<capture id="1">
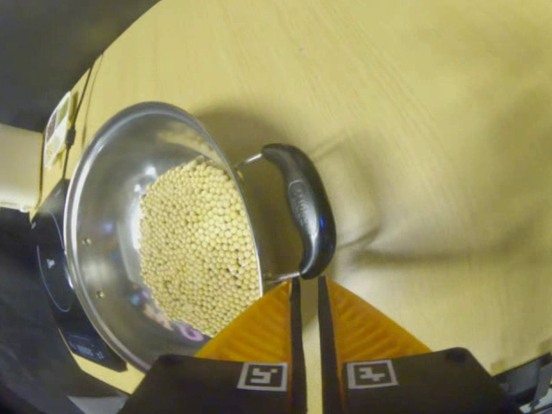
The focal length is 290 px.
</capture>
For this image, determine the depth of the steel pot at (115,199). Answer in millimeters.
Approximately 298 millimetres.
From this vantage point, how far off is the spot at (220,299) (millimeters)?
It's 251 millimetres away.
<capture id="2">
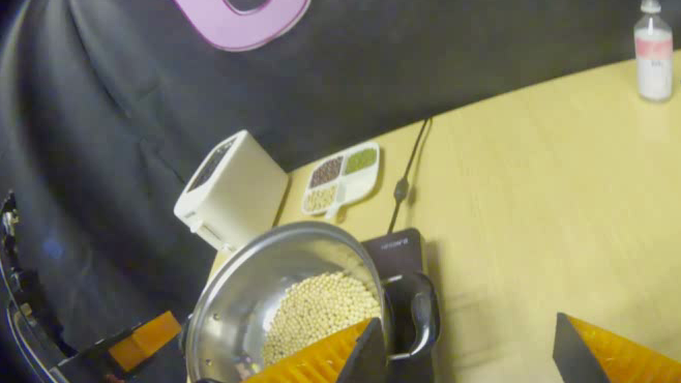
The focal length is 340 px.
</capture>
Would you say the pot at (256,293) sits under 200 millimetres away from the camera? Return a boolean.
false
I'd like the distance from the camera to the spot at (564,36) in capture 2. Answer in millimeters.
419 millimetres from the camera.
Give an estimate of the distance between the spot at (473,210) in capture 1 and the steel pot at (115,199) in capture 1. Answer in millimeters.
The distance is about 351 millimetres.
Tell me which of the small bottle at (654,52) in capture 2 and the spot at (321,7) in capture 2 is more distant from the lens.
That's the spot at (321,7) in capture 2.
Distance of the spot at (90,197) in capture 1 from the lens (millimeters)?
I'd say 280 millimetres.
